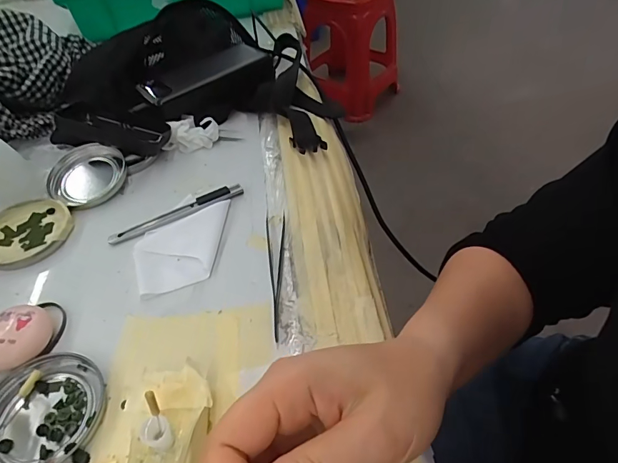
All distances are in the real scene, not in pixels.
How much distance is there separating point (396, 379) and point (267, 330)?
5.41 inches

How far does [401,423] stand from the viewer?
16.7 centimetres

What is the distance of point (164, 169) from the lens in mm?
436

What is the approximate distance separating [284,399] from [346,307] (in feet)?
0.47

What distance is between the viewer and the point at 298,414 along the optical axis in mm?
170

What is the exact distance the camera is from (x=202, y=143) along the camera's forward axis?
45.0cm

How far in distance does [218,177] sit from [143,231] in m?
0.09

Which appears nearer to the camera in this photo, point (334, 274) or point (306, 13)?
point (334, 274)

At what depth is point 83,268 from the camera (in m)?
0.34

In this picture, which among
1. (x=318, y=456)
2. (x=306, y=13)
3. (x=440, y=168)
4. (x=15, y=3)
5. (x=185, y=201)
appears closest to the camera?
(x=318, y=456)

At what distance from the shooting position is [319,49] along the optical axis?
2.23 metres

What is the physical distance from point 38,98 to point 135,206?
8.97 inches

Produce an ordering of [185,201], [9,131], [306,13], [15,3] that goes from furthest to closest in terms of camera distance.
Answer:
[306,13], [15,3], [9,131], [185,201]

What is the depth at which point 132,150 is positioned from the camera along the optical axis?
0.43 metres

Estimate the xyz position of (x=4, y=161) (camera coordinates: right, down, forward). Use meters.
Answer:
(-0.284, -0.065, 0.383)

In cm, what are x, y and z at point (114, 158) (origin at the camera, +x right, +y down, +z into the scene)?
(-20.0, -7.5, 42.6)

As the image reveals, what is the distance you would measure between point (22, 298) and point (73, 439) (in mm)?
139

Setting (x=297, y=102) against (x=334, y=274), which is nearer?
(x=334, y=274)

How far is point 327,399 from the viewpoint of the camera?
0.564 ft

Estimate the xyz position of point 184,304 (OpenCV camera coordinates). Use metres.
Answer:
(-0.096, 0.057, 0.317)

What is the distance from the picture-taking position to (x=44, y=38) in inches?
20.92

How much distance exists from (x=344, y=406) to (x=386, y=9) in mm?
1858

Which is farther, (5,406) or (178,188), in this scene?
(178,188)
